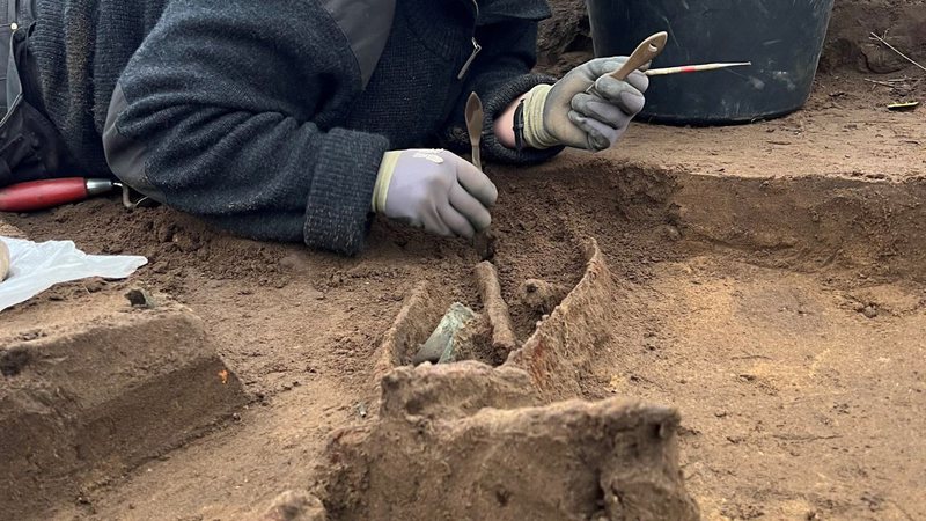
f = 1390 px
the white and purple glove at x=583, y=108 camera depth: 1.3 metres
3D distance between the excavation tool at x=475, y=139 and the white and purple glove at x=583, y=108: 0.1 metres
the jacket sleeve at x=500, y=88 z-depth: 1.4 metres
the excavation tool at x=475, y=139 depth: 1.4 metres
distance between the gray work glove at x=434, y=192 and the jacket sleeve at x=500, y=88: 0.2 metres
